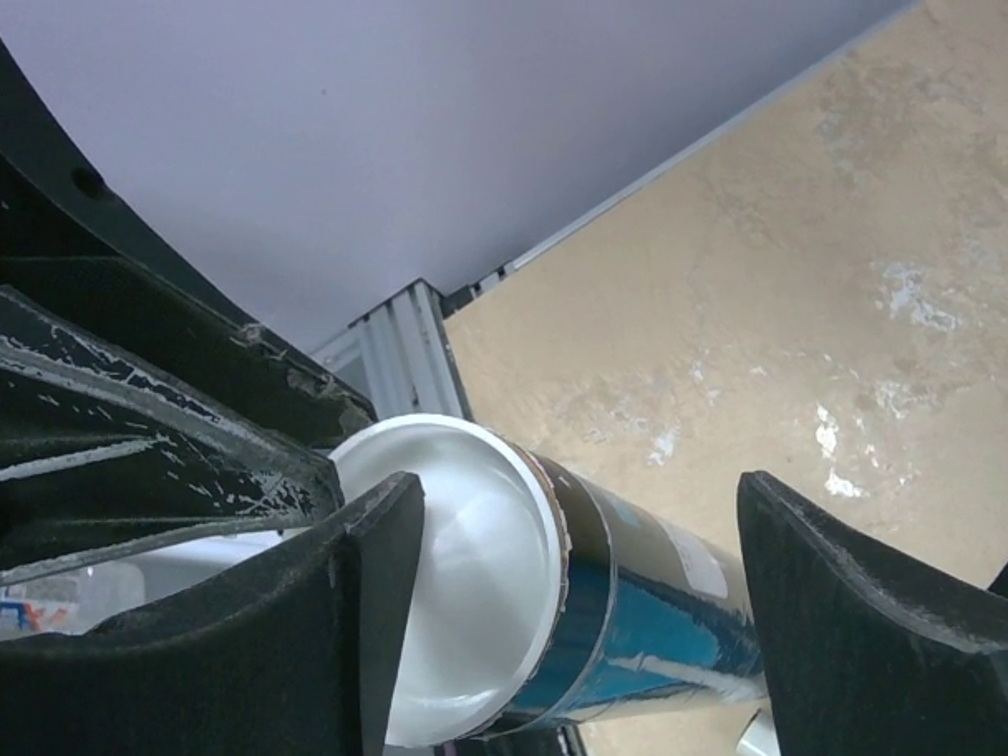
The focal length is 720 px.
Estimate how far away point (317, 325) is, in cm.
74.5
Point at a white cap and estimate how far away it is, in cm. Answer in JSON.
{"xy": [489, 576], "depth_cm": 14.8}
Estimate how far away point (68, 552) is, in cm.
14.5
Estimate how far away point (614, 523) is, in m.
0.173
